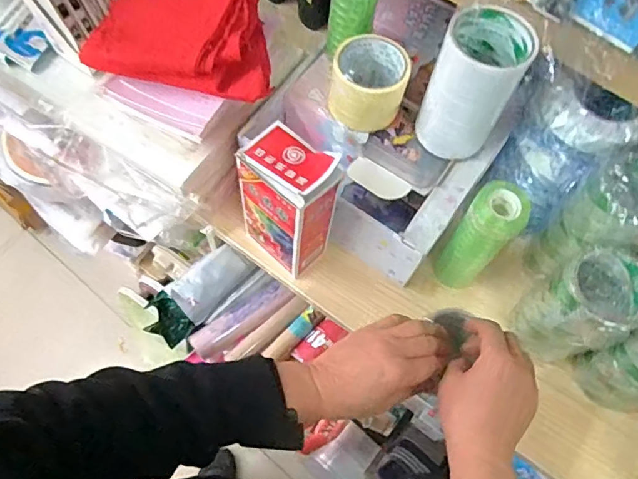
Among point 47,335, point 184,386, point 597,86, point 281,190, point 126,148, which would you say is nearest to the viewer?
point 184,386

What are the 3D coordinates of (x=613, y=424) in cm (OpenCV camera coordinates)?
(34.2, 21.5, 57.2)

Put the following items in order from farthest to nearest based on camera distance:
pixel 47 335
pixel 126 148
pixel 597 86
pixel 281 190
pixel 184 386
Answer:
pixel 47 335 → pixel 126 148 → pixel 597 86 → pixel 281 190 → pixel 184 386

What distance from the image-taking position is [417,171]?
635 mm

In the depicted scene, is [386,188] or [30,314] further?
[30,314]

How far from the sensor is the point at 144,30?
0.577 metres

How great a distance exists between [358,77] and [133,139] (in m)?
0.289

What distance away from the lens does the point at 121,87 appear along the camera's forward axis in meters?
0.590

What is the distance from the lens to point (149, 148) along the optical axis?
60.2 centimetres

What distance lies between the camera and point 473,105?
1.862 feet

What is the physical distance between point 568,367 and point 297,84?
495mm

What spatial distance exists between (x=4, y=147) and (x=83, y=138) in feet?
2.156

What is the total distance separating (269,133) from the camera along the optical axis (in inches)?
20.25

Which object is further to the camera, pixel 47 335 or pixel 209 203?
pixel 47 335

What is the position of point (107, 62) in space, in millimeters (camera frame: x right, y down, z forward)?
(-238, -198, 561)

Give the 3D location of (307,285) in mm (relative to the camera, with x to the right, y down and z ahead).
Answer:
(-16, 62, 653)

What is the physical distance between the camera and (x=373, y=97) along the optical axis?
59.4cm

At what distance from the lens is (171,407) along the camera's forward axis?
16.73 inches

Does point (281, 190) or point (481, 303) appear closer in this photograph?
point (281, 190)

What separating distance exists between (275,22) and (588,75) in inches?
15.18

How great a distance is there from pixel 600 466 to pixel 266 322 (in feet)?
1.673

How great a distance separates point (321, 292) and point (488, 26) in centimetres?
36.5

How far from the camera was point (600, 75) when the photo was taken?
0.543 m
